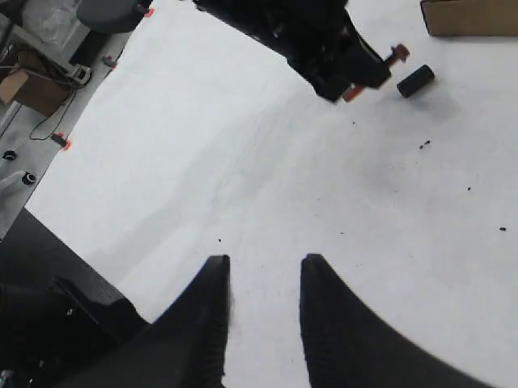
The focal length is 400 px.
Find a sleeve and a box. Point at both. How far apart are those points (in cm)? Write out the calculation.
Sleeve: pixel (415, 80), depth ≈ 40.5 cm
Box: pixel (469, 15), depth ≈ 38.8 cm
Offset in the image plane ≈ 7.4 cm
Depth offset = 40.5 − 38.8 = 1.7 cm
Straight-line distance = √(offset in the image plane² + depth offset²) = √(7.4² + 1.7²) = 7.6 cm
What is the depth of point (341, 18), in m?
0.302
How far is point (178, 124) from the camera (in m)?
0.587
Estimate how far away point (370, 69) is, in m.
0.322
